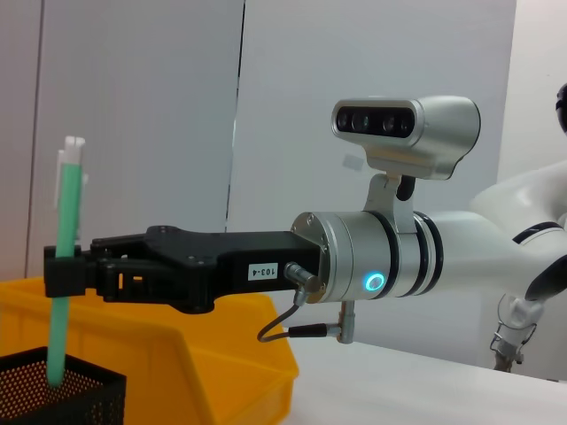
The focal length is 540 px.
Of the surface at column 104, row 35 and the surface at column 446, row 342, the lower depth value goes to the surface at column 104, row 35.
The distance from the camera to the surface at column 526, row 43 is 2381 millimetres.
The surface at column 345, row 359 sits 715 millimetres from the camera.
The camera is separated from the surface at column 398, row 302 by 818 millimetres.
The surface at column 469, row 312 has a depth from the camera of 791 millimetres.
